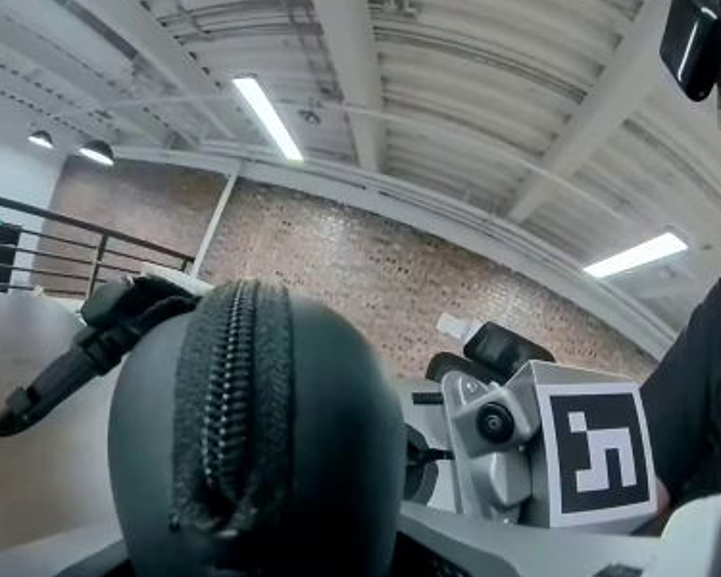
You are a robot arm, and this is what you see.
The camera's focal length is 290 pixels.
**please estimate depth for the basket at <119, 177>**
No basket in view, so I can't say.

**How far does the spot at pixel <170, 472> sit from the spot at pixel <133, 222>?**
I get 5.71 m.

